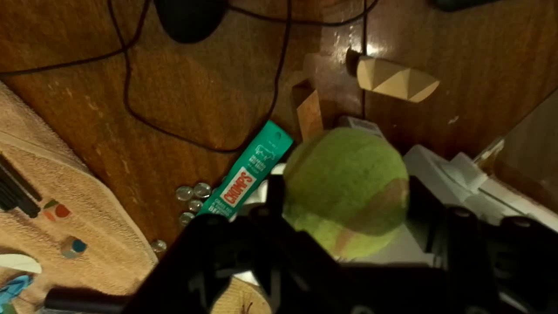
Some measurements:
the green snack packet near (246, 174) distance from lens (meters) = 0.327
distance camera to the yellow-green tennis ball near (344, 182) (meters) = 0.136
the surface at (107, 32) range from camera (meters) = 0.276
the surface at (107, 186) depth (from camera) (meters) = 0.357
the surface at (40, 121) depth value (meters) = 0.310
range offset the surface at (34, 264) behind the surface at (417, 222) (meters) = 0.254
